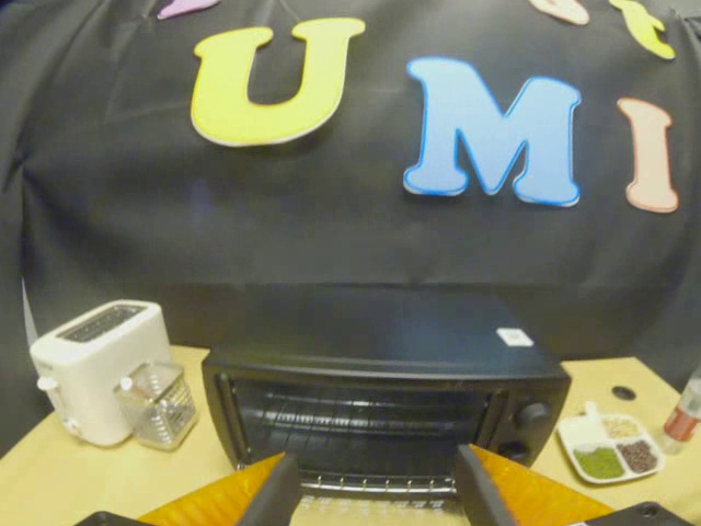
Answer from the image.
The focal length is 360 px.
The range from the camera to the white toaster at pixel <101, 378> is 13.6 inches.
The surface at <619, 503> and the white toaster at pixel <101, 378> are 27.0 inches apart.
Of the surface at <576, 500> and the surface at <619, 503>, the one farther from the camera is the surface at <619, 503>.
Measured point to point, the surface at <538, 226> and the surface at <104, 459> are 32.6 inches apart.
